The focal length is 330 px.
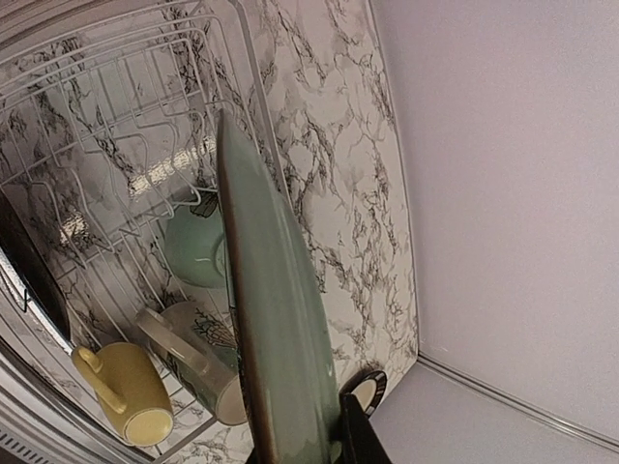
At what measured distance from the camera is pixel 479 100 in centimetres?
47.4

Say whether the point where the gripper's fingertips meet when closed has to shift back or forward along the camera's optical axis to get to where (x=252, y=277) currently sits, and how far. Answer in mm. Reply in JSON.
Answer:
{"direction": "back", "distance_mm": 21}

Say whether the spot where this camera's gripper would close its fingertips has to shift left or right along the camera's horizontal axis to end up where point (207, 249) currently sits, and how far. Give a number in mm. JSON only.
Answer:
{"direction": "left", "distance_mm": 110}

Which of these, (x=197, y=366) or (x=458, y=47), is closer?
(x=197, y=366)

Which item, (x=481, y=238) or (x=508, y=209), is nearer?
(x=508, y=209)

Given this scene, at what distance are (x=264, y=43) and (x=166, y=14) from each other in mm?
136

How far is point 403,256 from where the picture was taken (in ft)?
2.49

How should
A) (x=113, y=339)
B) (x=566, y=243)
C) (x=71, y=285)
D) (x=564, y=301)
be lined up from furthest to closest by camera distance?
(x=564, y=301) > (x=566, y=243) > (x=113, y=339) > (x=71, y=285)

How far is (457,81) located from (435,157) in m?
0.17

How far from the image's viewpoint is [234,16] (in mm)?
329

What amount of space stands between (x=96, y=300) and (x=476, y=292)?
0.77 metres

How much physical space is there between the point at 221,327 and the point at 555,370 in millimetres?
835

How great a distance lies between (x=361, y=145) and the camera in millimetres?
551

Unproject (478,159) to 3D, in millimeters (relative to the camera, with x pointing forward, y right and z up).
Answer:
(545, 301, 146)

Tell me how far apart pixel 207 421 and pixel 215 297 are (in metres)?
0.23

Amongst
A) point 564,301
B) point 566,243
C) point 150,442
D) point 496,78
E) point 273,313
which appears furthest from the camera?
point 564,301

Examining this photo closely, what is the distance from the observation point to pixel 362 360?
0.76 meters

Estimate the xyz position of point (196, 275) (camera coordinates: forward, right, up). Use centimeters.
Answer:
(33.0, -12.6, -3.9)

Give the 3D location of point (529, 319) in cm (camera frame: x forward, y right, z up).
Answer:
(64.3, 50.4, -19.1)

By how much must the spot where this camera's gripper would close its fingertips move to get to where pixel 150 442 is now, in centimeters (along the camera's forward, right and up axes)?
(16.3, -16.8, -15.2)

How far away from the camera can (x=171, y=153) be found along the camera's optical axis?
335 mm

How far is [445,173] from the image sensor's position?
61.3 cm

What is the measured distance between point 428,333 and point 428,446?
36.2 cm

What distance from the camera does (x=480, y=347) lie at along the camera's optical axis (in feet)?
2.71

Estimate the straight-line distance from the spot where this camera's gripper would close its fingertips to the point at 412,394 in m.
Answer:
1.06

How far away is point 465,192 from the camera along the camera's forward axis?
1.984 ft

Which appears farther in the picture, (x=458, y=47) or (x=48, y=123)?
(x=458, y=47)
